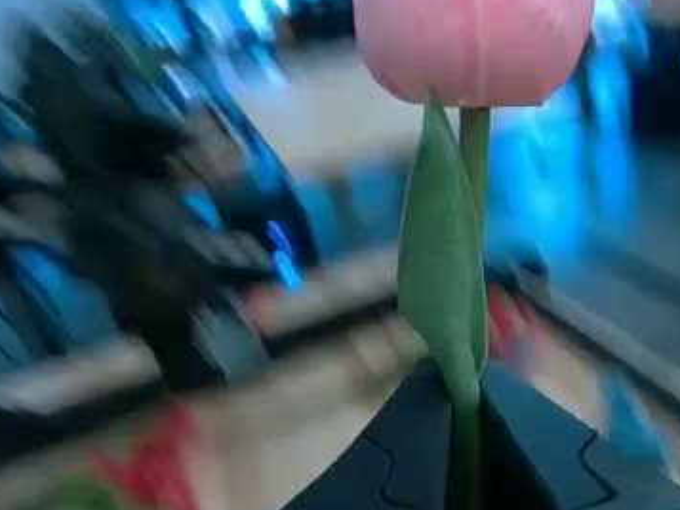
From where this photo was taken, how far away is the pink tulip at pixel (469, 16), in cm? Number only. 8.6
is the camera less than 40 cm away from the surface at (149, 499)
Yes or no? No.
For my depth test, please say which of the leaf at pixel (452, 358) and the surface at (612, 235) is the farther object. surface at (612, 235)
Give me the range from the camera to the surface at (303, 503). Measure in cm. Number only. 6.0
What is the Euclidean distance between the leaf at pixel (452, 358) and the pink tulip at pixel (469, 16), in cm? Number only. 4.9
